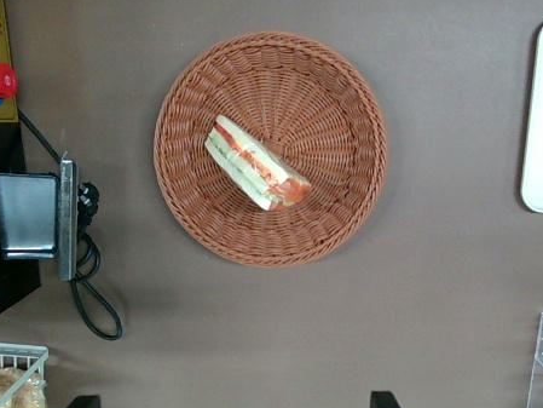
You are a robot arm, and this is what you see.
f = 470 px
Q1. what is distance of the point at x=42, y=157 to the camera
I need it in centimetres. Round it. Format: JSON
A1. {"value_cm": 66}

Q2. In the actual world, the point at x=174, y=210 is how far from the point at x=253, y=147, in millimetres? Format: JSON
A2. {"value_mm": 137}

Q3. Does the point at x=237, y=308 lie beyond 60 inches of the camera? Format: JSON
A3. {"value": false}

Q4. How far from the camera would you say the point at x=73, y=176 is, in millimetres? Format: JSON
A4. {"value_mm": 596}

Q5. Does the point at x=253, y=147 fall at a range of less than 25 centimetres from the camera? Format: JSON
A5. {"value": false}

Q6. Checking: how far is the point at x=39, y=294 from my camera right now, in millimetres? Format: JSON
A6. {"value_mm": 701}

